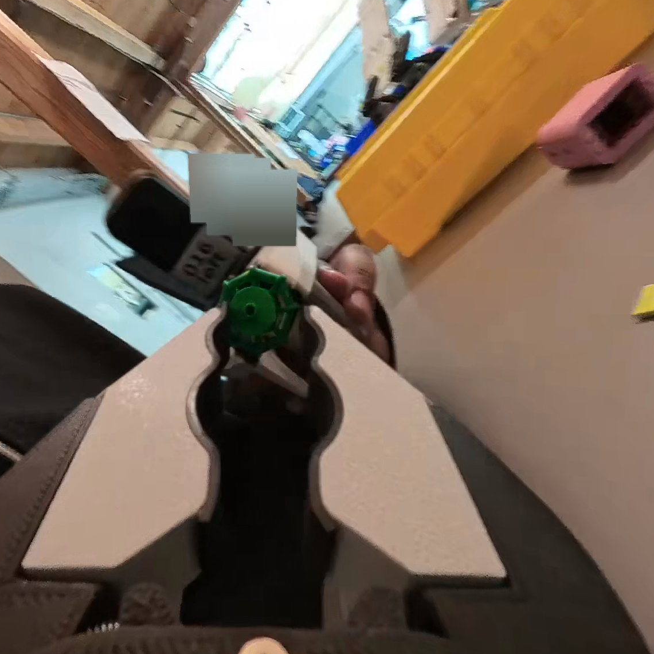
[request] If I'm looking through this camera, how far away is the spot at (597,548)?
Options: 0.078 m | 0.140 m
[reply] 0.140 m
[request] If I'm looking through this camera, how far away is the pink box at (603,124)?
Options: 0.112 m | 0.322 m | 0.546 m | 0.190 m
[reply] 0.322 m
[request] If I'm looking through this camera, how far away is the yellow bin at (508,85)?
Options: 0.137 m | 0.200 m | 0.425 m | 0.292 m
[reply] 0.425 m
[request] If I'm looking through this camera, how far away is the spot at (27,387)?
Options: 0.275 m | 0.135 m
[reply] 0.275 m
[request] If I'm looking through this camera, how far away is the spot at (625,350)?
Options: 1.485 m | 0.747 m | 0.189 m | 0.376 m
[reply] 0.189 m
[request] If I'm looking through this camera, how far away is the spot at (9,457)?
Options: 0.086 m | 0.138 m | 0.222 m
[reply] 0.222 m
